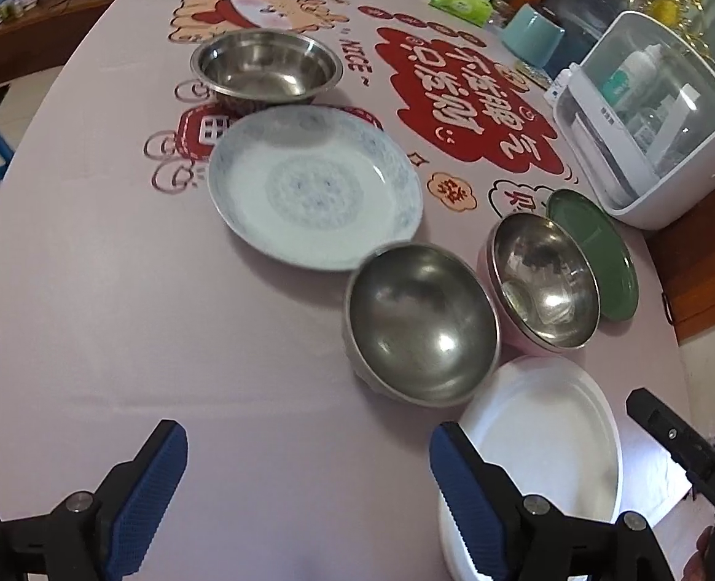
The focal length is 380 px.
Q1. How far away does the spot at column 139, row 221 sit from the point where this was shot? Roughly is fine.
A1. 25 cm

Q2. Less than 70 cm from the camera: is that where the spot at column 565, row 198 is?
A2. yes

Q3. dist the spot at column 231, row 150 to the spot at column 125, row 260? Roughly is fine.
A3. 12 cm

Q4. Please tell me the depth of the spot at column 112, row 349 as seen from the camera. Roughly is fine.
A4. 21 cm

